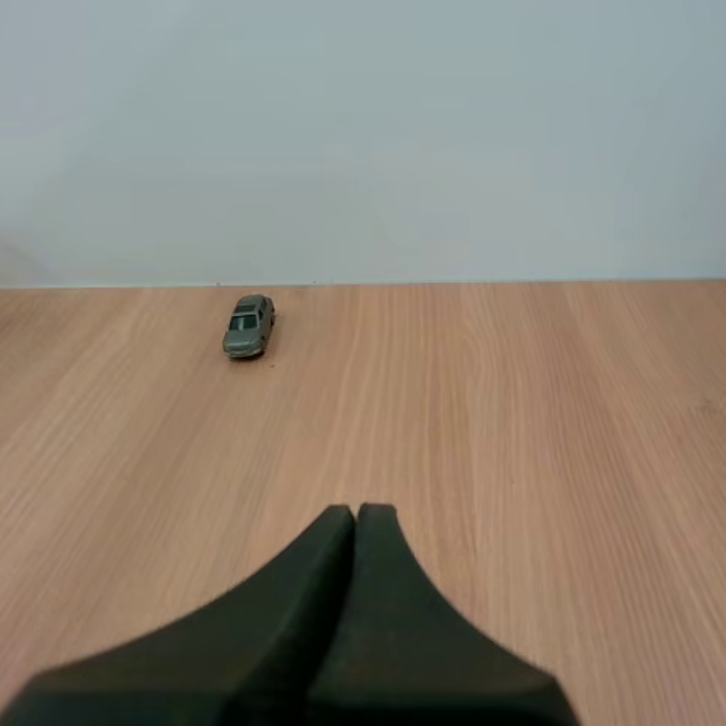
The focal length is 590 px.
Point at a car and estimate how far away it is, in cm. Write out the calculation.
Pixel: (254, 316)
Edges: (230, 320), (270, 335)
Span in pixels = sqrt((270 - 230)^2 + (335 - 320)^2) = 43 px
Real span: about 2.8 cm
Depth = focal length * real span / span in pixels = 590 * 2.8 / 43 = 38.4 cm
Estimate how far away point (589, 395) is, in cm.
35.9
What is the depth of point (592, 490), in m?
0.29
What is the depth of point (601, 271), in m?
0.48
